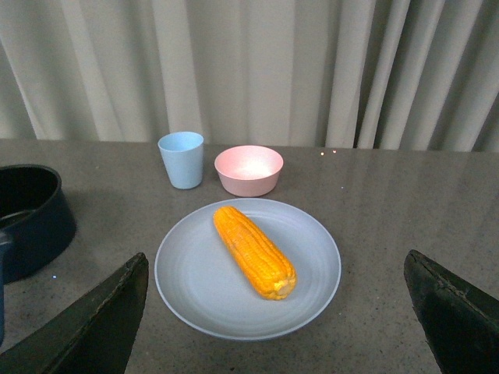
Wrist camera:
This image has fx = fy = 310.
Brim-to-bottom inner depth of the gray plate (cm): 2.4 cm
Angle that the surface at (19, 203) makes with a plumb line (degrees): 2 deg
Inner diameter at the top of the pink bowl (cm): 11.7 cm
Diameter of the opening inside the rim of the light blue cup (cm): 7.3 cm
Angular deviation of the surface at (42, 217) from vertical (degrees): 3 deg
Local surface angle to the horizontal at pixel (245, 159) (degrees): 58 deg
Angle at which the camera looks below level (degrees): 33 deg
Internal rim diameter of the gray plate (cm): 21.8 cm
